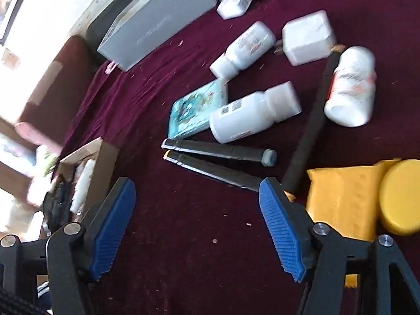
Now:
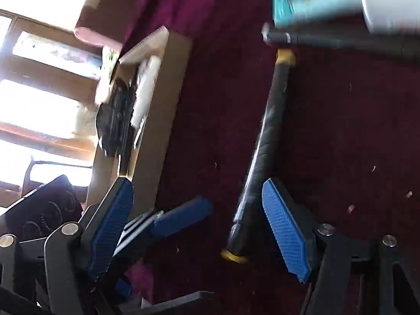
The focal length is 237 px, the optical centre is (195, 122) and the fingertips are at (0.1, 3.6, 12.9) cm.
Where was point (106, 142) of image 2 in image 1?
[49, 225]
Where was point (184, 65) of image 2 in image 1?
[112, 167]
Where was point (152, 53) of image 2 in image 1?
[88, 156]
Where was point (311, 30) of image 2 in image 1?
[188, 142]
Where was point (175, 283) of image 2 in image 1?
out of view
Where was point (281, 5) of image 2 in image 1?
[173, 126]
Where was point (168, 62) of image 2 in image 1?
[100, 165]
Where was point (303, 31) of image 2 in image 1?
[184, 142]
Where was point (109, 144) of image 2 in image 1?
[52, 226]
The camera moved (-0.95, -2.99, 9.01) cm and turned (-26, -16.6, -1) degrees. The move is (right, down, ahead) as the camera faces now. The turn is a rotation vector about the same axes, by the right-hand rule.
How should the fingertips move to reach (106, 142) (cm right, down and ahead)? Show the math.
Same point in image 1: (49, 225)
Lens distortion: too large to triangulate
Estimated depth ≈ 33.8 cm
Right of the camera ≈ -13.4 cm
Down from the camera ≈ 3.0 cm
Offset = (right, down, depth) - fingertips = (-13.4, 3.0, 33.8) - (0.1, 3.6, 12.9) = (-13.5, -0.6, 20.9) cm
Between the fingers? no
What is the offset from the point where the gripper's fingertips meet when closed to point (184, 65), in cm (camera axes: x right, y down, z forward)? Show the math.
Same point in image 1: (112, 167)
Lens distortion: small
With the camera's turn undone = (112, 167) rotated by (26, 16.6, 1) degrees = (184, 56)
Parallax in y = 56 - 65 = -9 px, too small to triangulate
Estimated depth ≈ 25.8 cm
Right of the camera ≈ -1.2 cm
Down from the camera ≈ -6.4 cm
Offset = (right, down, depth) - fingertips = (-1.2, -6.4, 25.8) - (0.1, 3.6, 12.9) = (-1.3, -10.0, 12.9) cm
Between the fingers? no
